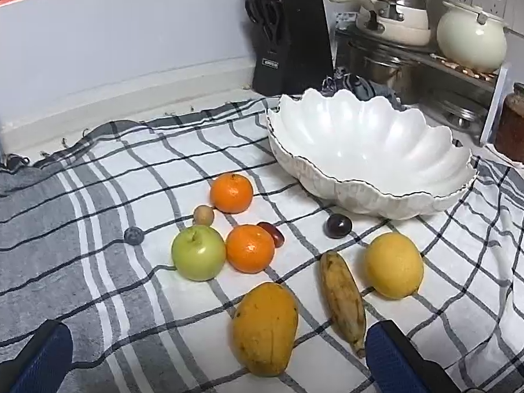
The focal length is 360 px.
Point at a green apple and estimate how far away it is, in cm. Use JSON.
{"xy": [198, 252], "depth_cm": 30.3}
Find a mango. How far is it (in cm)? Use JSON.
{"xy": [265, 329], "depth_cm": 25.0}
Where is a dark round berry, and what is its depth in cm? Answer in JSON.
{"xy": [133, 235], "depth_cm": 35.8}
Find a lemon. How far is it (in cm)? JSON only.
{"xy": [394, 264], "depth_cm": 28.1}
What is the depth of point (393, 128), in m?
0.51
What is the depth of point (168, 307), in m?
0.30
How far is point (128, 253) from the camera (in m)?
0.35
